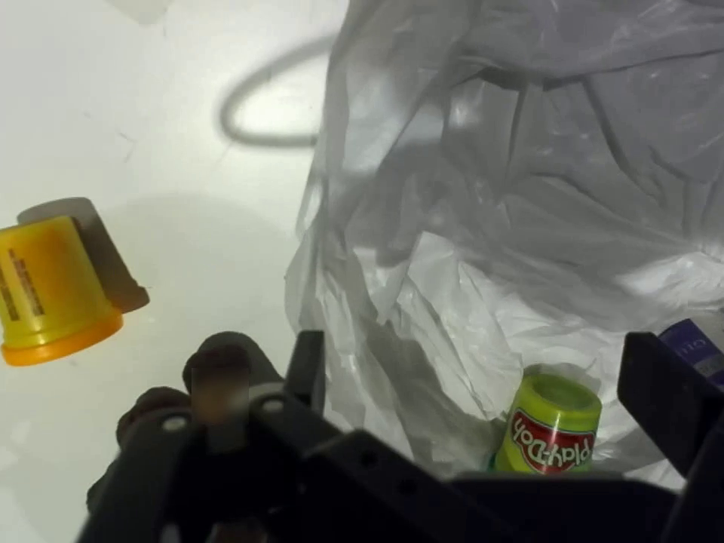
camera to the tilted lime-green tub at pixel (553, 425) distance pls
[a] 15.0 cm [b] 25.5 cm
b
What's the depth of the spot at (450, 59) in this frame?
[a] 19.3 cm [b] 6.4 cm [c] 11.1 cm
a
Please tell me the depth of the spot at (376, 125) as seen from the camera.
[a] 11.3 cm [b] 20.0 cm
b
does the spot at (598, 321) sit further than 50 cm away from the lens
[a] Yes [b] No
b
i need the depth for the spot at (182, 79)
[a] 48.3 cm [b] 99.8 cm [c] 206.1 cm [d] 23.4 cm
d
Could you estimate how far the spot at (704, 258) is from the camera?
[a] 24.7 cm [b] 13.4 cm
a
